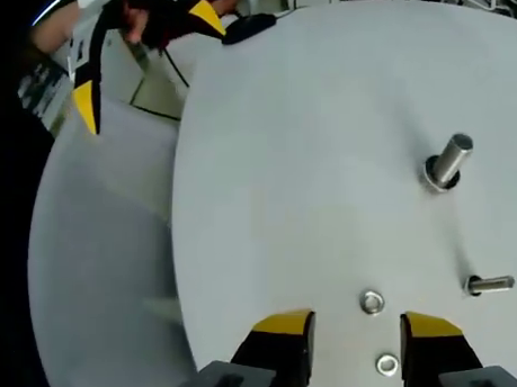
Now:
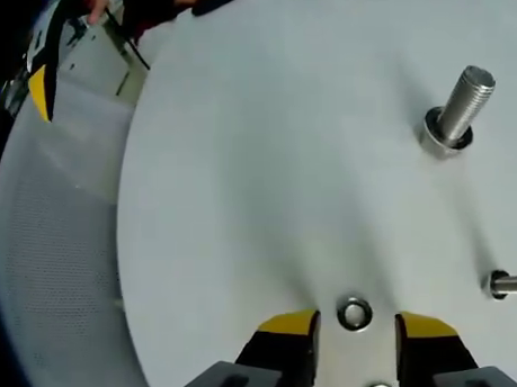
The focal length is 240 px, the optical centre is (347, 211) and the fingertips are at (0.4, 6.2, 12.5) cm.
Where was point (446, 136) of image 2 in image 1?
[438, 180]
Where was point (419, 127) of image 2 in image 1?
[419, 170]
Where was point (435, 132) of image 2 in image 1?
[431, 175]
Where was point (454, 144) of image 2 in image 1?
[445, 185]
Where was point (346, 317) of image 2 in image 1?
[366, 304]
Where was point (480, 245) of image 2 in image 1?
[461, 258]
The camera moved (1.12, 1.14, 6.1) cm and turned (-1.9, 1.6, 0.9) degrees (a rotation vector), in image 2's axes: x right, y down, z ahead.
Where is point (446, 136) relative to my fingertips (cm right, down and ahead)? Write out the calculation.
Match in image 1: (438, 180)
Lens distortion: too large to triangulate
Estimated depth: about 13.6 cm
Right of the camera: about 6.2 cm
Down from the camera: about -4.7 cm
From the fingertips = (right, down, depth) - fingertips = (6.2, -4.7, 13.6) - (0.4, 6.2, 12.5) = (5.8, -10.9, 1.1) cm
Between the fingers? no
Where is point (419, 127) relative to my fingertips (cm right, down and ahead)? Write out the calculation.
Match in image 1: (419, 170)
Lens distortion: too large to triangulate
Estimated depth: about 16.0 cm
Right of the camera: about 5.2 cm
Down from the camera: about -6.0 cm
From the fingertips = (right, down, depth) - fingertips = (5.2, -6.0, 16.0) - (0.4, 6.2, 12.5) = (4.8, -12.2, 3.5) cm
Between the fingers? no
